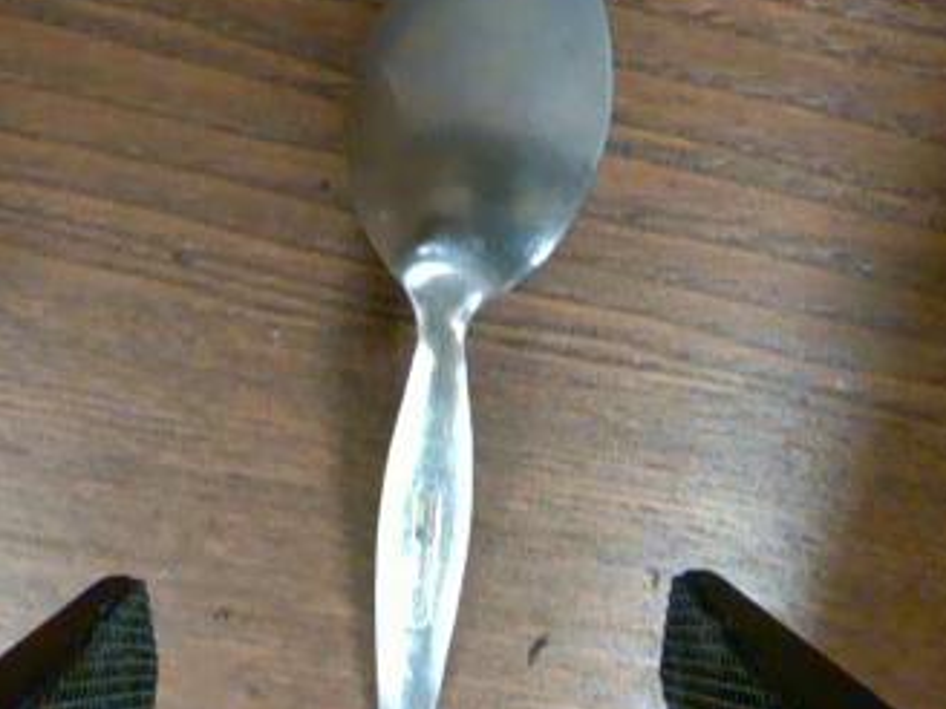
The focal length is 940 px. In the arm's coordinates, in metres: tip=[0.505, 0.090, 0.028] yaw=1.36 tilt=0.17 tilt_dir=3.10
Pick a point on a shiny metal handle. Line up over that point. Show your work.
Shiny metal handle: pixel (422, 546)
Spot straight below the gripper: (413, 508)
Error right in the image: about 0.001 m
Error up in the image: about -0.007 m
Image right, in the arm's axes = (cos(yaw), sin(yaw)) = (cos(1.36), sin(1.36)) = (0.209, 0.978)
Image up, in the arm's axes = (-sin(yaw), cos(yaw)) = (-0.978, 0.209)
Move = error right * image right + error up * image up = 0.001 * (0.209, 0.978) + (-0.007) * (-0.978, 0.209) = (0.007, 0.000) m
Target = tip + move = (0.505, 0.090) + (0.007, 0.000) = (0.512, 0.090) m
Distance to move = sqrt(0.007^2 + 0.000^2) = 0.007 m
Already lined up (within 0.02 m)? 0.007 < 0.02, so yes
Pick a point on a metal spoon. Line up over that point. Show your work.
Metal spoon: pixel (485, 73)
Spot straight below the gripper: (413, 508)
Error right in the image: about 0.008 m
Error up in the image: about 0.053 m
Image right, in the arm's axes = (cos(yaw), sin(yaw)) = (cos(1.36), sin(1.36)) = (0.209, 0.978)
Image up, in the arm's axes = (-sin(yaw), cos(yaw)) = (-0.978, 0.209)
Move = error right * image right + error up * image up = 0.008 * (0.209, 0.978) + 0.053 * (-0.978, 0.209) = (-0.050, 0.019) m
Target = tip + move = (0.505, 0.090) + (-0.050, 0.019) = (0.455, 0.109) m
Distance to move = sqrt((-0.050)^2 + 0.019^2) = 0.053 m
Already lined up (within 0.02 m)? 0.053 >= 0.02, so no
